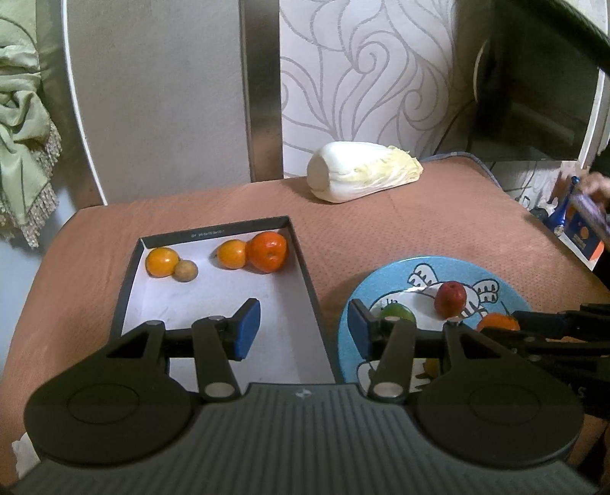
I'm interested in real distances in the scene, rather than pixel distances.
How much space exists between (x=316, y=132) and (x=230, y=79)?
0.694ft

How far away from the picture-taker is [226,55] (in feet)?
1.141

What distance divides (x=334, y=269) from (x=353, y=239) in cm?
5.5

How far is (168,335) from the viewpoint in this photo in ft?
0.297

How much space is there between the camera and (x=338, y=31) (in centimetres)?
41.4

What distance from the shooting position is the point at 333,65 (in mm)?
455

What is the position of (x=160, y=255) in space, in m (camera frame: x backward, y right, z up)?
(-0.273, -0.152, -0.016)

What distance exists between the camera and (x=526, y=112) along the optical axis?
0.550 m

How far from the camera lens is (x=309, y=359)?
21.8 cm

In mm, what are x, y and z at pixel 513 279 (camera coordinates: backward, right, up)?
(-282, 259, -50)

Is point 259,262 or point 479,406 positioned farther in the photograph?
point 259,262

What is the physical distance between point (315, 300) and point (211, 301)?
0.350ft

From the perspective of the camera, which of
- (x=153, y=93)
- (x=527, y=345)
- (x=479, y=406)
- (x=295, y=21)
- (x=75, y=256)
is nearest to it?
(x=479, y=406)

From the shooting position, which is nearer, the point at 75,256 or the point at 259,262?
the point at 259,262

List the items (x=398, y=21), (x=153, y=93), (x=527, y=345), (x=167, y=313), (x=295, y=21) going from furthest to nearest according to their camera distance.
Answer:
(x=398, y=21), (x=295, y=21), (x=153, y=93), (x=167, y=313), (x=527, y=345)

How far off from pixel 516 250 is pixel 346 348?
306 millimetres

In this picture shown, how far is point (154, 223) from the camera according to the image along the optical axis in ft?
1.194

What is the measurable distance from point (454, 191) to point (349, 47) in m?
0.328

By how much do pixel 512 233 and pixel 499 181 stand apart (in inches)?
23.30

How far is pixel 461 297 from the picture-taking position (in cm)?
22.9

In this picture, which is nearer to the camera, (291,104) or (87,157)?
(87,157)

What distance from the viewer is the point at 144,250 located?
0.930 feet

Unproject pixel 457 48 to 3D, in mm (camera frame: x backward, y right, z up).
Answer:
(-482, 355, 446)
